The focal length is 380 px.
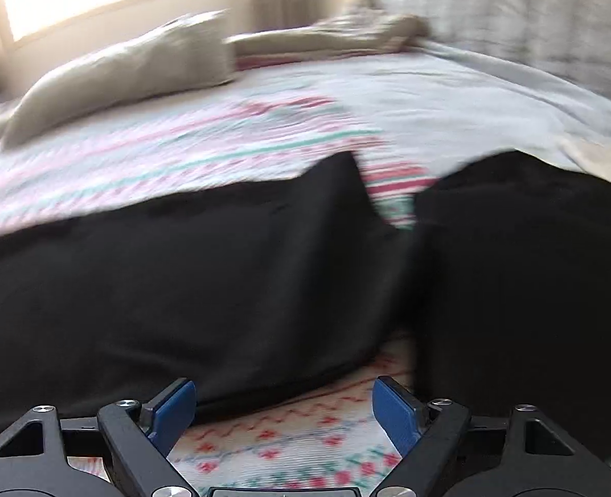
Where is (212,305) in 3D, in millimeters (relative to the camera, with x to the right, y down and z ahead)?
(-56, 33, 221)

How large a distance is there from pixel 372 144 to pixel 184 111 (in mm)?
399

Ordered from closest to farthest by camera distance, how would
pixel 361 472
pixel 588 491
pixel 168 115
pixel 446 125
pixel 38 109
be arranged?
pixel 588 491
pixel 361 472
pixel 446 125
pixel 168 115
pixel 38 109

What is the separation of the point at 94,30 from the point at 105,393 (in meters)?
2.586

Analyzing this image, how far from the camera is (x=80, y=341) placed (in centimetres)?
20.3

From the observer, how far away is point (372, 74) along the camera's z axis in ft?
2.620

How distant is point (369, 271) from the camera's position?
0.741ft

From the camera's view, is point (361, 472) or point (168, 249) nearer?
point (361, 472)

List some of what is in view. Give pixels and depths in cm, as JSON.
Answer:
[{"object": "bedspread", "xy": [193, 153], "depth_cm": 46.1}]

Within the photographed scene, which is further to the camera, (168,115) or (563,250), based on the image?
(168,115)

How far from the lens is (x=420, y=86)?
67.6 centimetres

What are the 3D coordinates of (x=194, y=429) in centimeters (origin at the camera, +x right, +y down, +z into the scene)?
(-5.1, 8.3, 15.7)

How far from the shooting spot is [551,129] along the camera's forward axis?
1.582 feet

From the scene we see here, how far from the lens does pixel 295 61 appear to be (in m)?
1.003

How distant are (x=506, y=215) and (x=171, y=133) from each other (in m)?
0.495

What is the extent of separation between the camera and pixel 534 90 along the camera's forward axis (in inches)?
25.48

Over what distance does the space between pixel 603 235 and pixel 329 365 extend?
202 millimetres

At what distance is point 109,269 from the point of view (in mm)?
262
